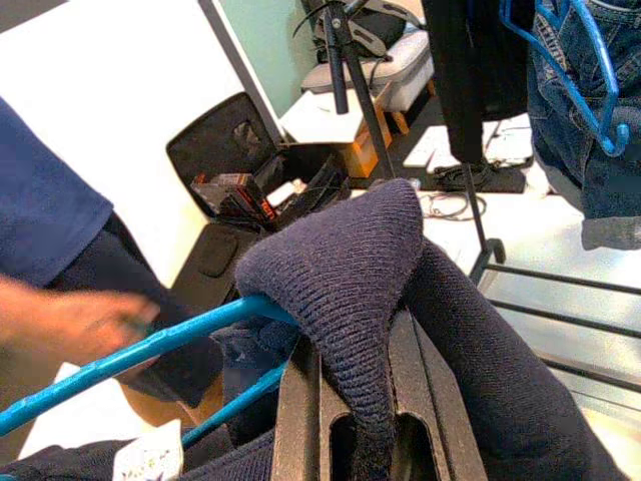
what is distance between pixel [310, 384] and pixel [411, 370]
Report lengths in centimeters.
Roughly 1.8 cm in a straight line.
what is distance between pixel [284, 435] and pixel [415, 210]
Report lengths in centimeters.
Roughly 7.0 cm in a straight line.
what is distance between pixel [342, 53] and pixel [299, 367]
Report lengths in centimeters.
Roughly 56.4 cm in a straight line.
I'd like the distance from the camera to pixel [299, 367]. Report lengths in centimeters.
Somewhere near 7.4 cm.
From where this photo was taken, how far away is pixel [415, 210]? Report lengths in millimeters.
Estimated at 113 mm.
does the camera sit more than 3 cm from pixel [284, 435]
Yes
